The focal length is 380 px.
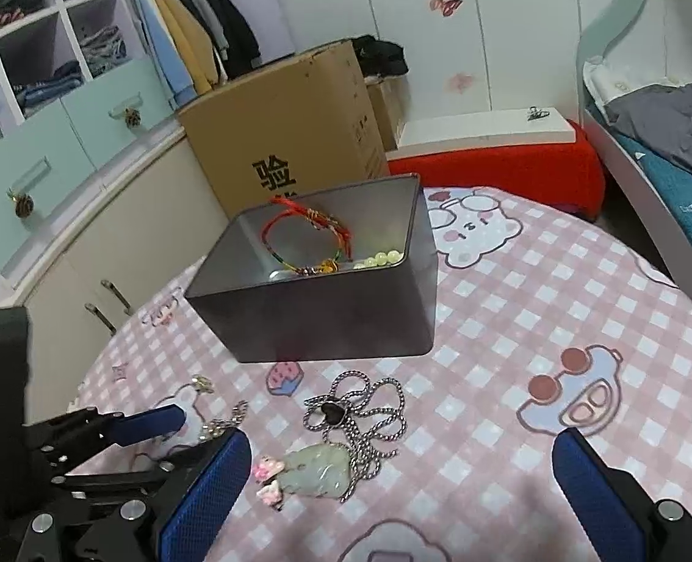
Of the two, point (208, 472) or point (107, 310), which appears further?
point (107, 310)

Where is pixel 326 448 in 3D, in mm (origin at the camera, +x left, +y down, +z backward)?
(12, 86, -183)

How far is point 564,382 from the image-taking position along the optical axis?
0.166 meters

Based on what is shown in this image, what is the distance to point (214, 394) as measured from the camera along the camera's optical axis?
246mm

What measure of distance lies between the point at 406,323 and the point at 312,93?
77.9 centimetres

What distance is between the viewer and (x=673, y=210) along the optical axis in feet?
2.019

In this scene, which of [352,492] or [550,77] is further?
[550,77]

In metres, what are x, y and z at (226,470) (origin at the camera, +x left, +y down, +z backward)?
(0.034, 0.050, -0.091)

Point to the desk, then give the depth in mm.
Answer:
(524,356), 187 mm

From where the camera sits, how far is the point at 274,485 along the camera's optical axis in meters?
0.173

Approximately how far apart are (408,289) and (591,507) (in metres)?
0.130

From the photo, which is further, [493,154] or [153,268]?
[493,154]

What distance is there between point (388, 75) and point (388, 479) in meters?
1.320

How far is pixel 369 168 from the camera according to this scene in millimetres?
1016

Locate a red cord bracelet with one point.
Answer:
(304,234)

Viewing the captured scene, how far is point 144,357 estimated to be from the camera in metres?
0.309

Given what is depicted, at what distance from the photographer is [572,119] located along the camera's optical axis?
126.8cm

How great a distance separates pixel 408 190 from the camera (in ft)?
0.796

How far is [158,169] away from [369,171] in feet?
1.886
